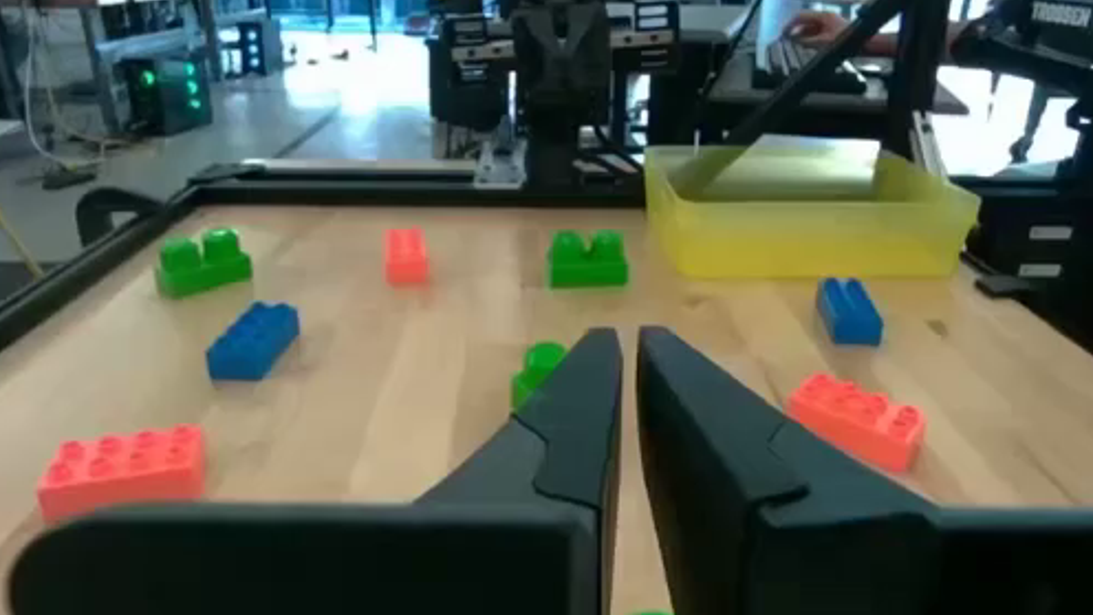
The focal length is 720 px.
* **the blue block @ x=241, y=358 length:** 6 cm.
* **the orange block @ x=873, y=426 z distance from camera:** 37 cm.
